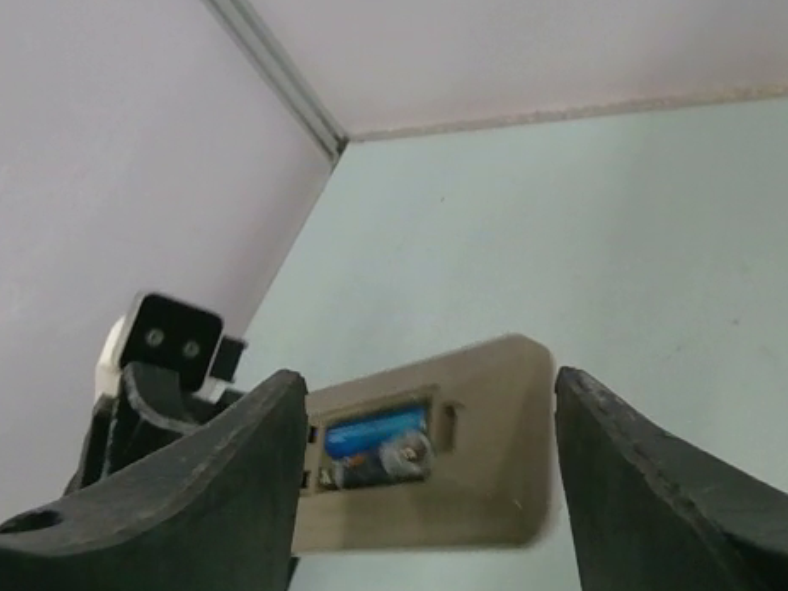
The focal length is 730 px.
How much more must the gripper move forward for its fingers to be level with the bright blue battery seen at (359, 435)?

The bright blue battery seen at (359, 435): 13 mm.

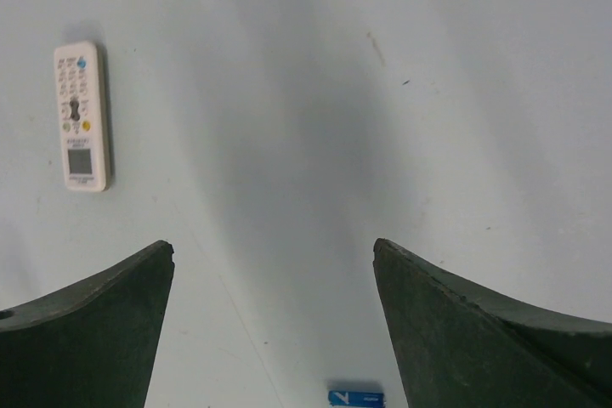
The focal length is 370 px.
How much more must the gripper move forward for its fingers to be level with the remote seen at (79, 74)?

The remote seen at (79, 74): 209 mm.

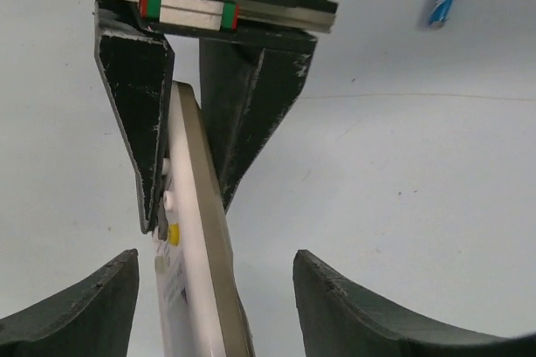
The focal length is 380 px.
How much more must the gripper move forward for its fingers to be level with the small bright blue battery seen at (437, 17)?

The small bright blue battery seen at (437, 17): 200 mm.

